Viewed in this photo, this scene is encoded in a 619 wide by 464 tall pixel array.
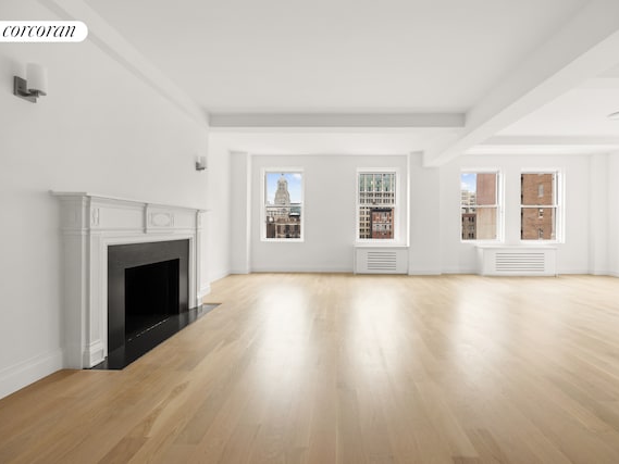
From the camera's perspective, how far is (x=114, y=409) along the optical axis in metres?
2.21

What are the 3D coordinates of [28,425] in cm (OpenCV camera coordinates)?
(-139, 96, 203)

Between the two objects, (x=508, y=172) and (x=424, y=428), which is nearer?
(x=424, y=428)

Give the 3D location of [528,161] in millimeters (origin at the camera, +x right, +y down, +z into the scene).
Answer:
(4940, -1599, 9002)

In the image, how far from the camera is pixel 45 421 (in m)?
2.07

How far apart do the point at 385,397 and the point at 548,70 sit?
3.07m

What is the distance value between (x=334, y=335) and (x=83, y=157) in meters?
2.55

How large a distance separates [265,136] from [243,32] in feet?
12.9

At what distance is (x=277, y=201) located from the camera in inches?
365

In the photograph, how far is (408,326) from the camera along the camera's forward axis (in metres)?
4.08

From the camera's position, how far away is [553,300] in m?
5.65

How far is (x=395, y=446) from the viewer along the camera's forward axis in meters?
1.80

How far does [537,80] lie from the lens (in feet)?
11.9

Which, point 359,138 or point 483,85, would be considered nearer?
point 483,85

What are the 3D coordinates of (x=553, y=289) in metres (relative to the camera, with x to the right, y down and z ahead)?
(4.11, 0.97, 6.71)

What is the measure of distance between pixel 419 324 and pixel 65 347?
3.15m

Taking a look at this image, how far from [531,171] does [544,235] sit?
1505mm

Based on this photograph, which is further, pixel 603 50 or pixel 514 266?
pixel 514 266

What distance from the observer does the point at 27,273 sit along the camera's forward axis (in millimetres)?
2517

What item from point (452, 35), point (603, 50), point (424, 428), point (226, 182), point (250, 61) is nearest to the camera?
point (424, 428)

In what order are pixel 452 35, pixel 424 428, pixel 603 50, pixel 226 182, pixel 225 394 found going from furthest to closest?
pixel 226 182
pixel 452 35
pixel 603 50
pixel 225 394
pixel 424 428

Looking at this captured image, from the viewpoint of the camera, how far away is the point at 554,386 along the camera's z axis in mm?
2512

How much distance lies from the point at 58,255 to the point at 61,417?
1.13m
